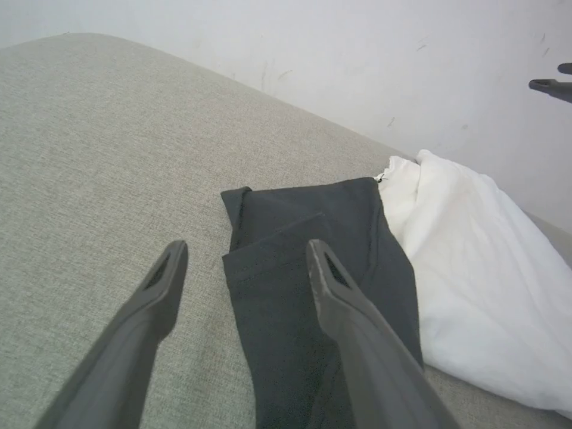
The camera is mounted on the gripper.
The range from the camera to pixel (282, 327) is 16 centimetres.
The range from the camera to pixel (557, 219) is 66 centimetres.
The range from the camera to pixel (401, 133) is 59 centimetres.
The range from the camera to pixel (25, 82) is 24 centimetres.
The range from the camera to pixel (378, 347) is 7 centimetres.
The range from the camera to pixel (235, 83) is 40 centimetres.
